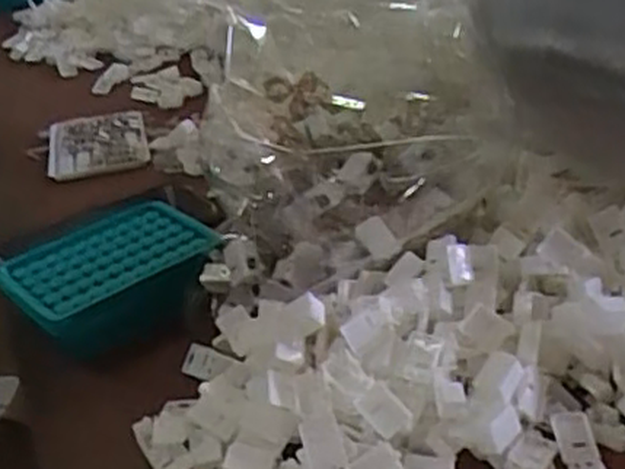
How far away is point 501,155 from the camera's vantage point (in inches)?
22.84

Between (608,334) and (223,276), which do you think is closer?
(608,334)

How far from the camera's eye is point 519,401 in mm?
445

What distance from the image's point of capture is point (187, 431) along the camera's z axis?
0.467 m

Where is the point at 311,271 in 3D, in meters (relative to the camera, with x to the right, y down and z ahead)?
(-0.001, 0.024, 0.524)

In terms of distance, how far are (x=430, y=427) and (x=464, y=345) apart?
5.1 centimetres

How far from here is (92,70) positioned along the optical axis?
3.568 ft

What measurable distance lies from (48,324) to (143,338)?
6.0 cm

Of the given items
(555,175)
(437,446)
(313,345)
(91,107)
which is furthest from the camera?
(91,107)

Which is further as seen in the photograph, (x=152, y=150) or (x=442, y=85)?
(x=152, y=150)

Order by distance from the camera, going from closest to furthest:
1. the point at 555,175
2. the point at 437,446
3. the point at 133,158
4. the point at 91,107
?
1. the point at 437,446
2. the point at 555,175
3. the point at 133,158
4. the point at 91,107

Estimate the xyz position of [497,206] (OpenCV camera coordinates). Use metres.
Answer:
(0.127, -0.019, 0.564)

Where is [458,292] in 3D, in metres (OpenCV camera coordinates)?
(0.088, 0.035, 0.497)

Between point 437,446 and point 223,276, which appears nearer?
point 437,446

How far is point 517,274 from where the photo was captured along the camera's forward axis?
19.91 inches

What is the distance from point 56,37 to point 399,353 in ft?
3.006

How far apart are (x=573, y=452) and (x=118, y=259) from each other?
330 mm

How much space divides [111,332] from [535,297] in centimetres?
27.2

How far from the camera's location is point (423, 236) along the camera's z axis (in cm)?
51.5

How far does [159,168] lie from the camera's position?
0.824 meters

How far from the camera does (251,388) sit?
0.477 metres

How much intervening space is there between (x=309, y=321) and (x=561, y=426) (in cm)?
14.8

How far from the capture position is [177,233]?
0.607 m
